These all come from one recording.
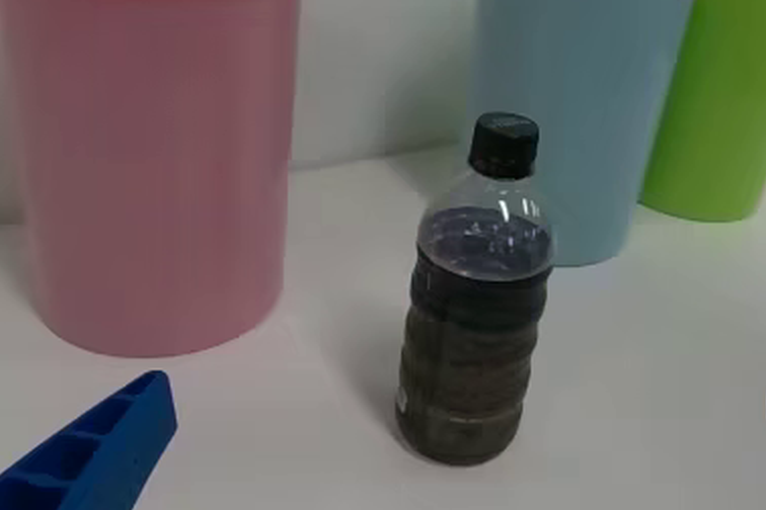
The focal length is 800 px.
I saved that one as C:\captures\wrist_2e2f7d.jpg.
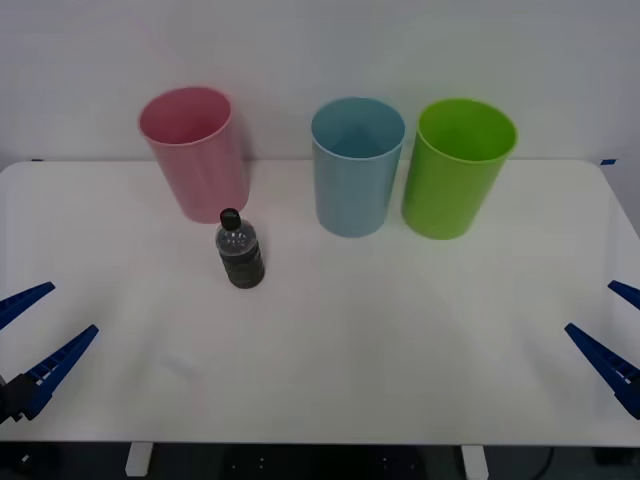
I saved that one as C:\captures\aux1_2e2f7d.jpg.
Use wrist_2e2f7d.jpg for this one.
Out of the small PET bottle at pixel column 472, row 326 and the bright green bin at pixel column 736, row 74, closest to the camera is the small PET bottle.
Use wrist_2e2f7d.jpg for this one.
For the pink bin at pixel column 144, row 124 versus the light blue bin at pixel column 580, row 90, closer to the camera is the pink bin.
